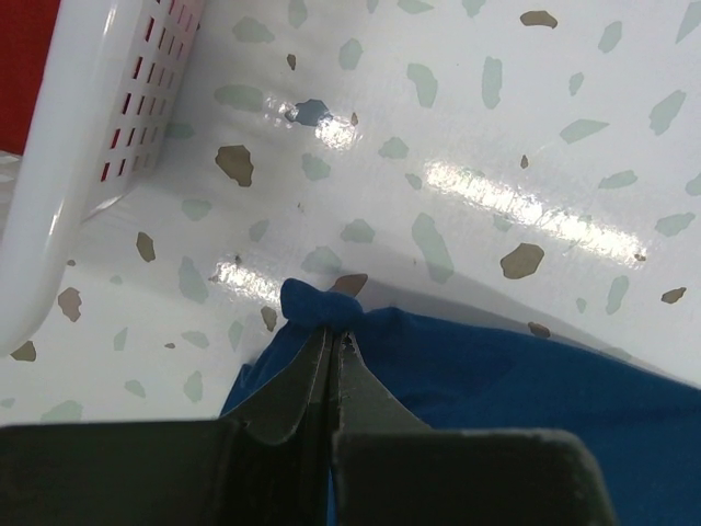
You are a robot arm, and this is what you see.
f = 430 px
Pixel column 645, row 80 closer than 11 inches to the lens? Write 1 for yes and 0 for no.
1
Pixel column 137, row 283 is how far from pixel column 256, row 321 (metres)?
0.060 metres
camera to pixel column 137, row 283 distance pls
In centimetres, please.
20.1 centimetres
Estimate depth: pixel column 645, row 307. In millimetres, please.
185 millimetres
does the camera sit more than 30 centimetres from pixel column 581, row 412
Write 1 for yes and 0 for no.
0
